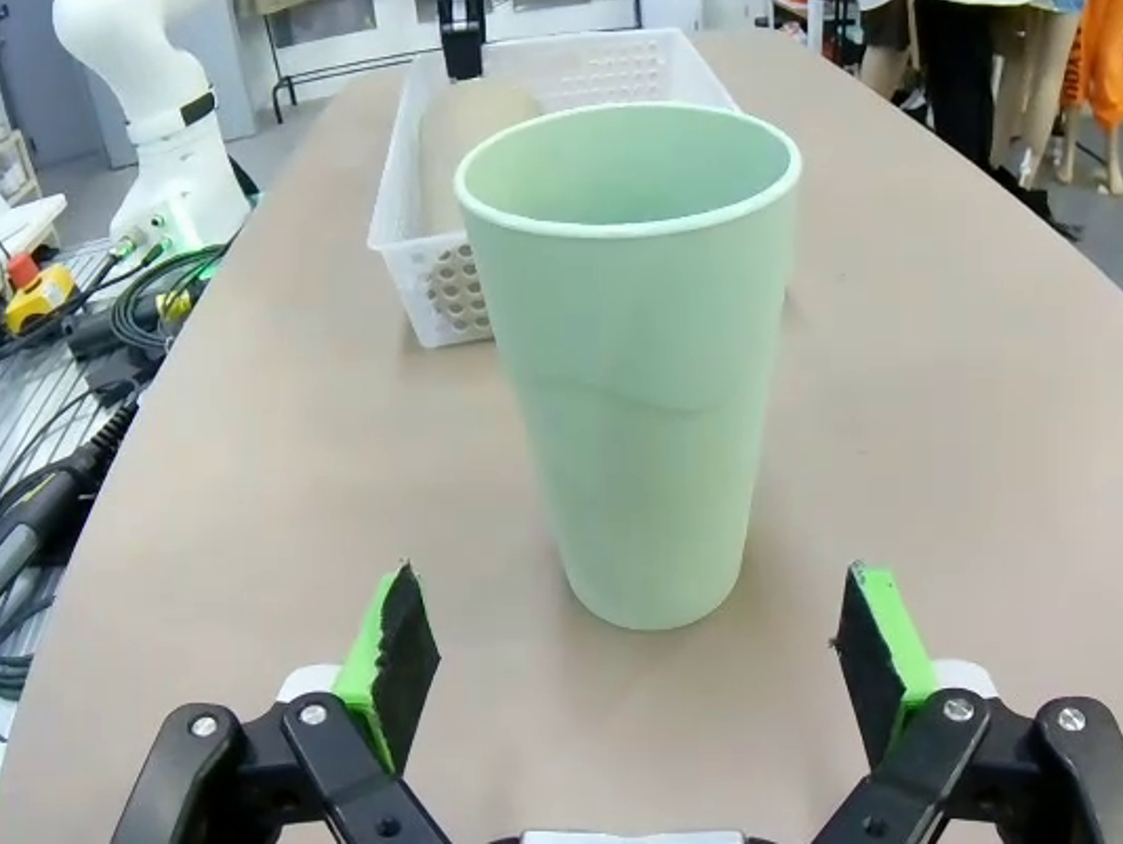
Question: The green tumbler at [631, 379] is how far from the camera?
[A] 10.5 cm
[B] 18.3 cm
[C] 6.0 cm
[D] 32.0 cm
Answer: B

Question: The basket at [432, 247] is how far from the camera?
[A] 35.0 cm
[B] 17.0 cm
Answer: A

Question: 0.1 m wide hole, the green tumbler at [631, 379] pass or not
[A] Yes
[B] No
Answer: A

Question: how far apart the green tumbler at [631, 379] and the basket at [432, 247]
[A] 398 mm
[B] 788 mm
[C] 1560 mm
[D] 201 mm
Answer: D

